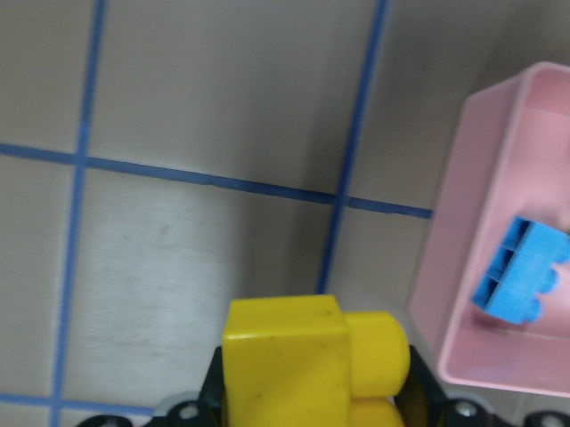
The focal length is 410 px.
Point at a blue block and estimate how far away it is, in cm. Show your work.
Pixel: (519, 273)
Endpoints: (500, 318), (548, 225)
Apparent size = sqrt((548 - 500)^2 + (318 - 225)^2) = 105 px
Physical size: about 9.7 cm
Distance from the camera = focal length * physical size / apparent size = 410 * 9.7 / 105 = 37.9 cm
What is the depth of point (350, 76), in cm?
38.0
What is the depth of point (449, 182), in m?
0.384
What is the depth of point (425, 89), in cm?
38.5
